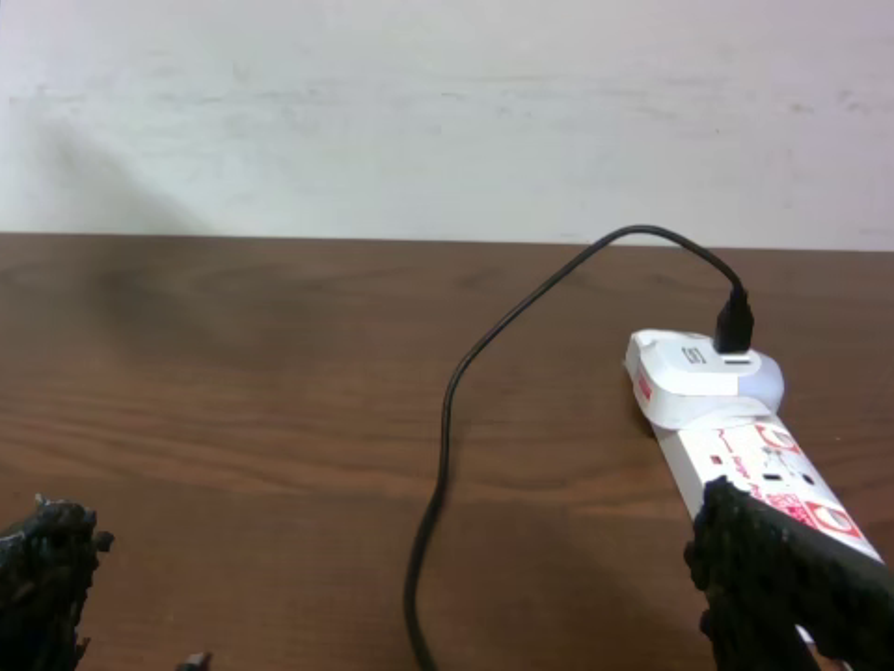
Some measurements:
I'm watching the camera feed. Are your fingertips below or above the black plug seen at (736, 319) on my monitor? The fingertips appear below the black plug seen at (736, 319) in the image.
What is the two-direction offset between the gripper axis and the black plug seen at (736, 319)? Move 19.3cm right and 5.7cm down.
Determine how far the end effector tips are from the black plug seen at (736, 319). My estimate: 30.3cm.
